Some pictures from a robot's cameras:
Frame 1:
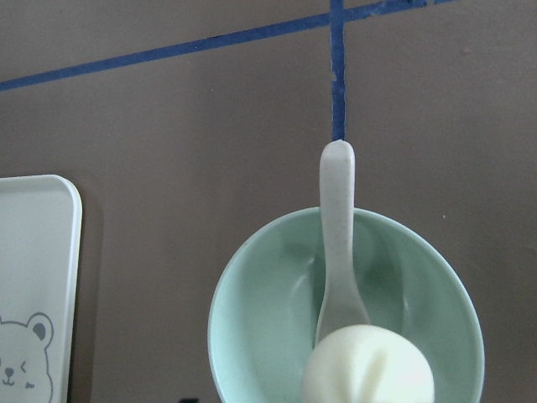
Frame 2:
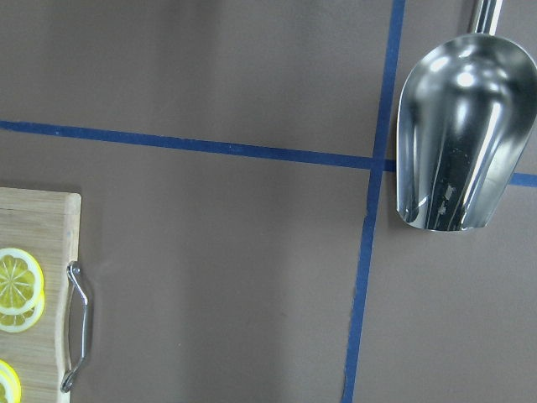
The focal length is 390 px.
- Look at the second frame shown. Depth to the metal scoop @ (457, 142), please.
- 296 millimeters
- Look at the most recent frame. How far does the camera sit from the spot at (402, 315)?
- 329 millimeters
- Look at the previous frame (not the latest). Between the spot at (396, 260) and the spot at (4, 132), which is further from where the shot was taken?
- The spot at (4, 132)
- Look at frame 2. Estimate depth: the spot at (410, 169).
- 308 millimeters
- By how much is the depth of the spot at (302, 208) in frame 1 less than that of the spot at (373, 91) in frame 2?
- 62 millimeters
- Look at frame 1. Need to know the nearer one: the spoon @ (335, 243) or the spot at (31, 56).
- The spoon @ (335, 243)
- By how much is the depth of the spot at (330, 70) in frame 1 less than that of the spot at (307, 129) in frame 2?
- 63 millimeters
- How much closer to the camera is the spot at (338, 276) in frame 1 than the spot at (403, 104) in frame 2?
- 67 millimeters
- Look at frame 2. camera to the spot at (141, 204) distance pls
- 351 millimeters
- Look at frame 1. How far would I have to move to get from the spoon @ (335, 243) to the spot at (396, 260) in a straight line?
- 36 millimeters
